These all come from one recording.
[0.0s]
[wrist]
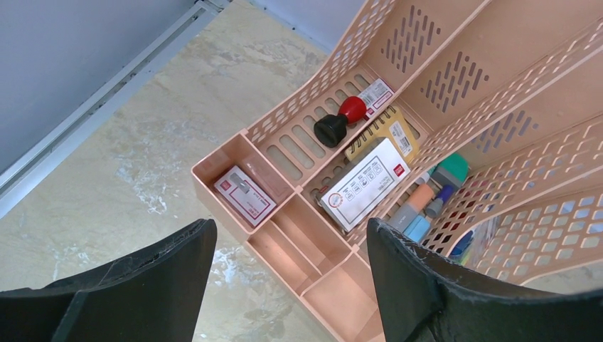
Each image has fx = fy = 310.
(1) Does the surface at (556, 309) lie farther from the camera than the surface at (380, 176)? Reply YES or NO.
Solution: NO
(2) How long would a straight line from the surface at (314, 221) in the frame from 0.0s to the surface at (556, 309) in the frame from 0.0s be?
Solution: 10.9 inches
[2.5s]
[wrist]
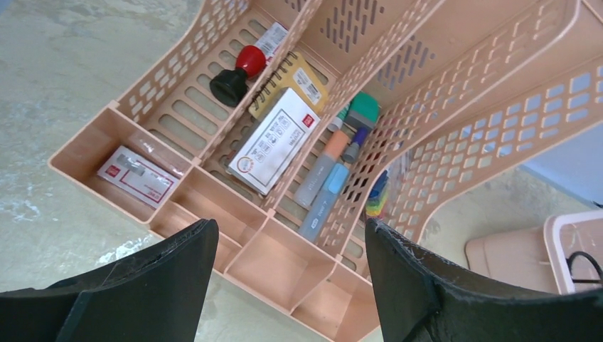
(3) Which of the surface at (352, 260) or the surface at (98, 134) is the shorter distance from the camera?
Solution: the surface at (98, 134)
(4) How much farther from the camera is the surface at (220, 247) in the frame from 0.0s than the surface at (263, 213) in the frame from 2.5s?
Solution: 2.9 inches
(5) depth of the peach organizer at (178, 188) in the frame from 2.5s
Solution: 10.2 inches
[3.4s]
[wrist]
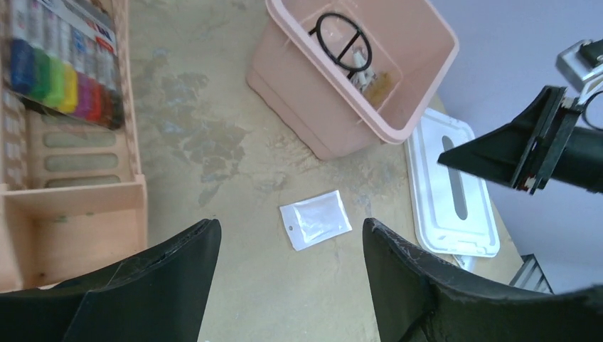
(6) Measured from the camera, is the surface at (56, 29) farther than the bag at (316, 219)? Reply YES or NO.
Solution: NO
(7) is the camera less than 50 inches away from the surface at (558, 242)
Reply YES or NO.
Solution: YES
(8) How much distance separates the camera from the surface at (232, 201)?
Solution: 14.2 inches
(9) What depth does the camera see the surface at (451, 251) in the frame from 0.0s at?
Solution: 13.0 inches
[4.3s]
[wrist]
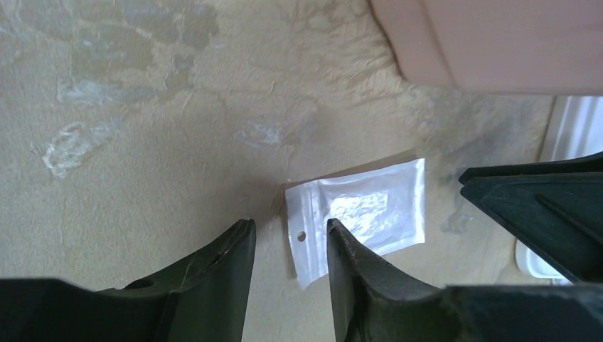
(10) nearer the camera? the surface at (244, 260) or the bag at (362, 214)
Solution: the surface at (244, 260)
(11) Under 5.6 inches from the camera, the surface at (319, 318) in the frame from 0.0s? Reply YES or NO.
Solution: NO
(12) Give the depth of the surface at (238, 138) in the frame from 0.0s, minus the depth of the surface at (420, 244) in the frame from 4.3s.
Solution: 3.4 inches
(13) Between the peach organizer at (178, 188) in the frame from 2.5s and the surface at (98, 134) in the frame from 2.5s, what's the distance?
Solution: 3.3 inches
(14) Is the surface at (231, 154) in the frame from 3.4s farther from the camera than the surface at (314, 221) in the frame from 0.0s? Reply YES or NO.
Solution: YES
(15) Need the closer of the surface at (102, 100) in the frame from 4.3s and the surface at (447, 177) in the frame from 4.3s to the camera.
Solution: the surface at (102, 100) in the frame from 4.3s
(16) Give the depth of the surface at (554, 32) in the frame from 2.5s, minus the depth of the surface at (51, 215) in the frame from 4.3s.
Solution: 3.9 inches
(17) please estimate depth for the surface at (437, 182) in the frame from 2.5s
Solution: 14.8 inches
